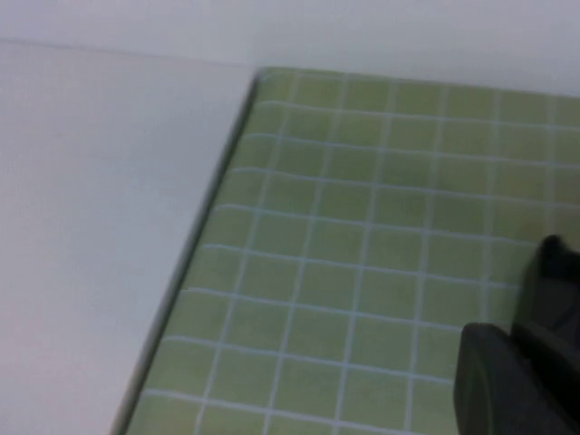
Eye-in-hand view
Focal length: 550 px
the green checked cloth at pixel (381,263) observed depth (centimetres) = 48.4
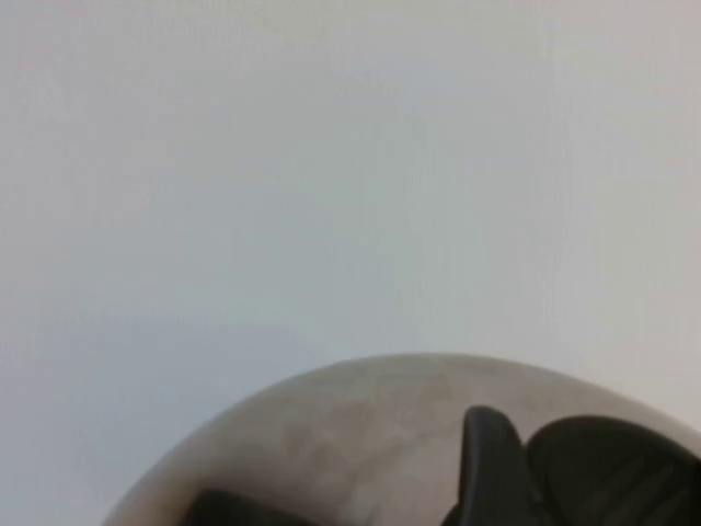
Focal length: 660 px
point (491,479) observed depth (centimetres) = 9.0
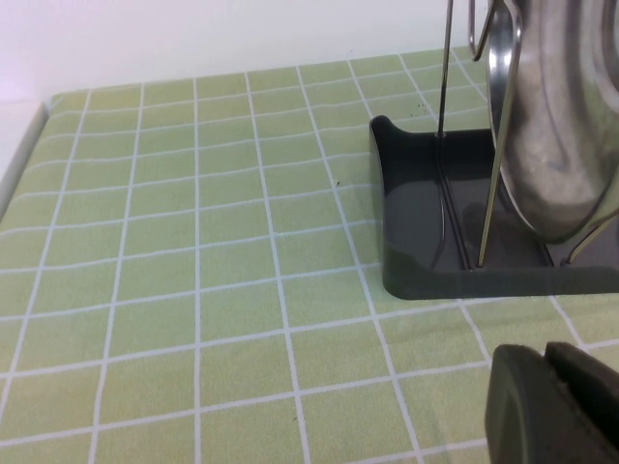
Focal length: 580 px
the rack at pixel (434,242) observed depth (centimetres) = 38.1
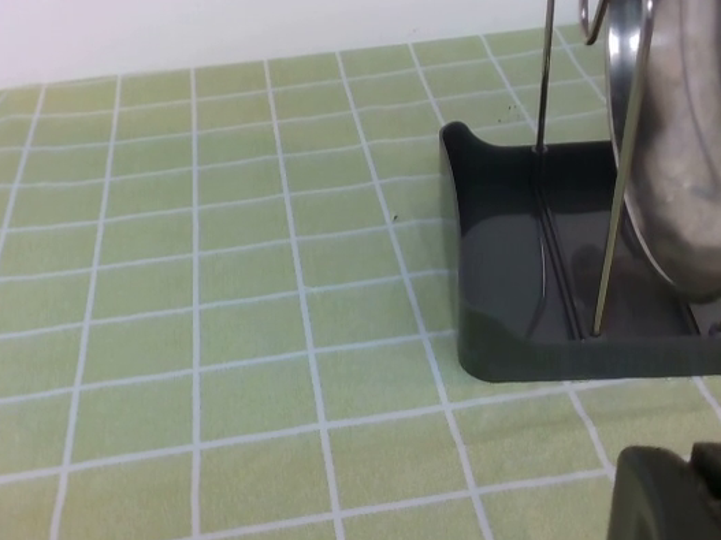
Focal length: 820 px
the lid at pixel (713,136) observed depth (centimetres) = 32.8
